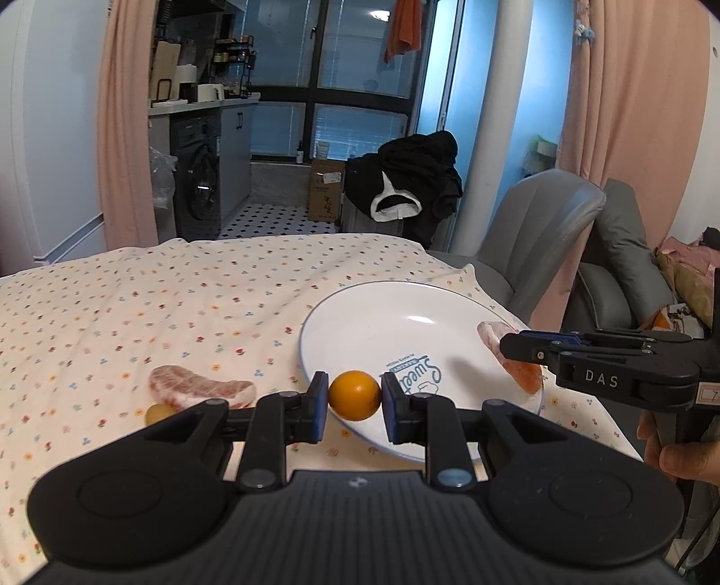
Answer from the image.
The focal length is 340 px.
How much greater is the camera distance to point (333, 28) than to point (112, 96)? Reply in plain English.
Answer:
Point (333, 28) is more remote from the camera than point (112, 96) by 124.3 cm.
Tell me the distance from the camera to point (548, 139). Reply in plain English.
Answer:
Point (548, 139) lies at roughly 102.5 cm from the camera.
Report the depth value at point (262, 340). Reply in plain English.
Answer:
The estimated depth of point (262, 340) from the camera is 29.4 cm.
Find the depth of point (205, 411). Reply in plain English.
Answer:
Seen from the camera, point (205, 411) lies at a depth of 8.8 cm.
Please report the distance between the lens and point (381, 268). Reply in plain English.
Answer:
By my estimate, point (381, 268) is 45.0 cm from the camera.
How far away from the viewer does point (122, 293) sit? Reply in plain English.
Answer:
Point (122, 293) has a depth from the camera of 31.4 cm.
